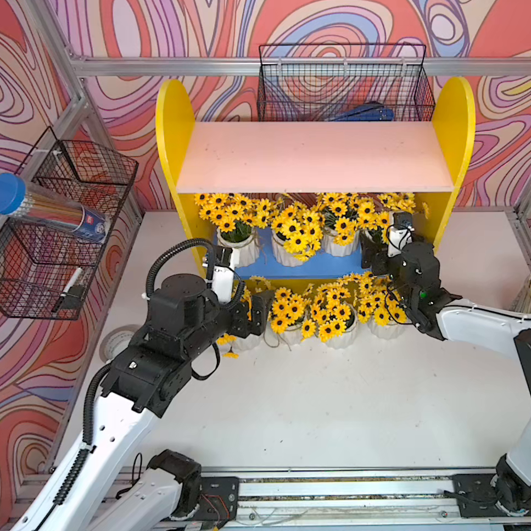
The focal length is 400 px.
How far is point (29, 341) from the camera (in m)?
0.800
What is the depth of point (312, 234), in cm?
81.2
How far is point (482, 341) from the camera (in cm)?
59.8
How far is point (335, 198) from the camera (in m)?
0.847
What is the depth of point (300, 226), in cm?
81.1
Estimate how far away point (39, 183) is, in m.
0.768
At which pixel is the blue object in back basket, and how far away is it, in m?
(373, 112), 0.903 m
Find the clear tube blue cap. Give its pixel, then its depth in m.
(7, 194), 0.640 m
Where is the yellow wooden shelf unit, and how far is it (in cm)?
(272, 200), 90.4 cm
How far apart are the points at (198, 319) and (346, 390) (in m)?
0.472
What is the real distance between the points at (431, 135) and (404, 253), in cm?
25.6
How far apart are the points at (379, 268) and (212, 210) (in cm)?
36.6
